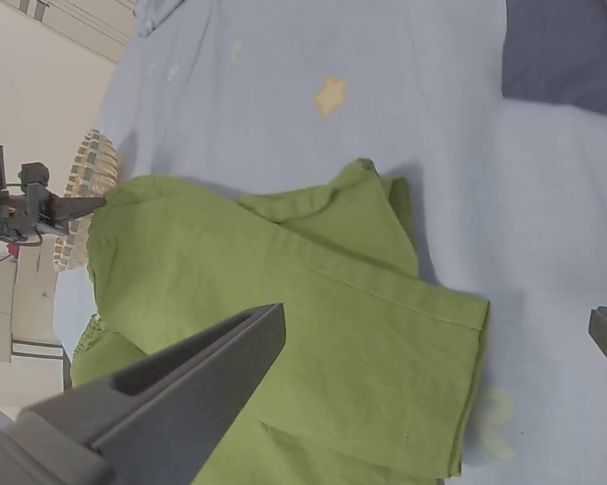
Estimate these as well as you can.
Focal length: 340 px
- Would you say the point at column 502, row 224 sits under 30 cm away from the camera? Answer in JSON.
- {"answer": true}
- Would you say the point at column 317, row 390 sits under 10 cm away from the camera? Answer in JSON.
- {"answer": false}
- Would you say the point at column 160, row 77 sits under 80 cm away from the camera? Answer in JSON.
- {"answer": true}
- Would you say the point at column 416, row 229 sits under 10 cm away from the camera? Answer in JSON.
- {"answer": false}
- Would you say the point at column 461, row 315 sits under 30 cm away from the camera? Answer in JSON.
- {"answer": true}
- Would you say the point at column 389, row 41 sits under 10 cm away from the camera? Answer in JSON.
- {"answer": false}
